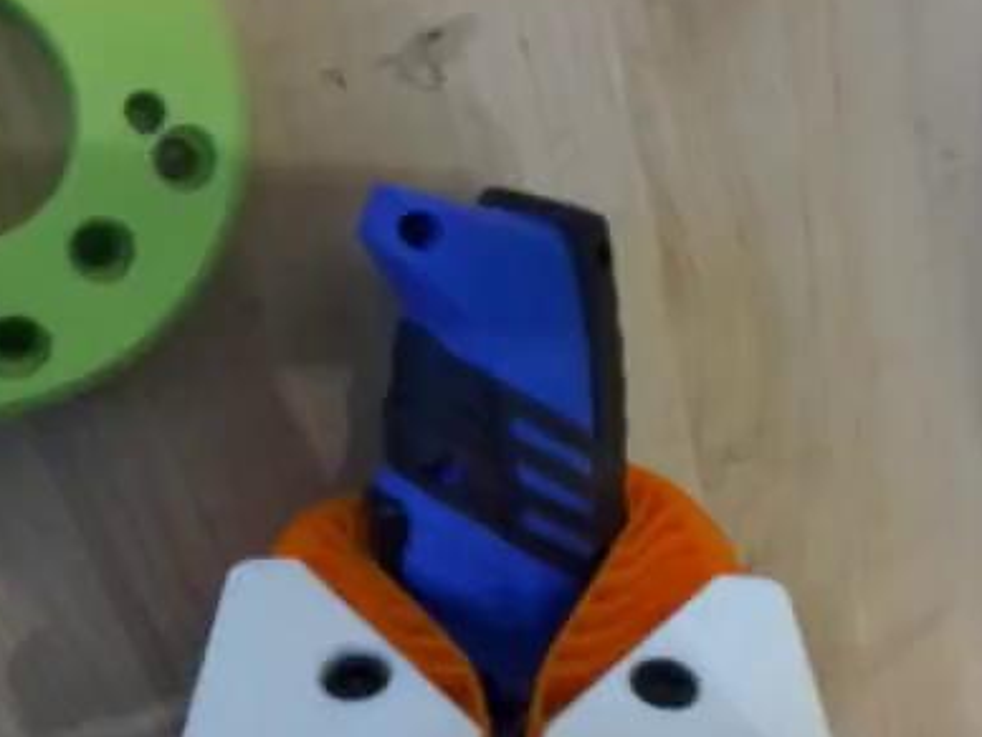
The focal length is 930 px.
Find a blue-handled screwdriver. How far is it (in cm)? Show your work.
Pixel: (494, 406)
Endpoints: (378, 475), (624, 467)
Span in pixels = sqrt((624 - 378)^2 + (475 - 467)^2) = 246 px
True span: about 4.4 cm
Distance = focal length * true span / span in pixels = 930 * 4.4 / 246 = 16.6 cm
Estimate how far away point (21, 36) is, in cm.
14.3
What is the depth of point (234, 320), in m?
0.174
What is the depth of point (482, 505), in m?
0.165
